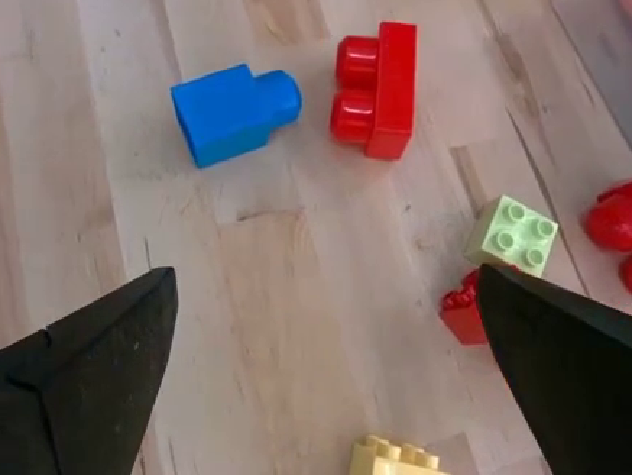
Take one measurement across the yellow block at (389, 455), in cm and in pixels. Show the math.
Actual size ~ 3.3 cm
Edges: (353, 455), (433, 455)
Apparent size = 433 - 353 = 80 px
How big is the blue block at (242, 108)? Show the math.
Actual size ~ 5.8 cm
Edges: (182, 128), (298, 90)
Apparent size = sqrt((298 - 182)**2 + (128 - 90)**2) = 122 px
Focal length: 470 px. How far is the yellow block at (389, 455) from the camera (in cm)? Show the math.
Distance = focal length * actual size / apparent size = 470 * 3.3 / 80 = 19.4 cm
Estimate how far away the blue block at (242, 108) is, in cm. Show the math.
Distance = focal length * actual size / apparent size = 470 * 5.8 / 122 = 22.3 cm
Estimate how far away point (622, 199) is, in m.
0.236
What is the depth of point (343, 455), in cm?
20.7
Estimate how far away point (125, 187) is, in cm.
23.0
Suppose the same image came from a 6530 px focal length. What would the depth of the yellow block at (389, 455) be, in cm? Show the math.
Distance = focal length * actual size / apparent size = 6530 * 3.3 / 80 = 269.4 cm
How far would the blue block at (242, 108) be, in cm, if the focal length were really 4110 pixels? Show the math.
Distance = focal length * actual size / apparent size = 4110 * 5.8 / 122 = 195.4 cm
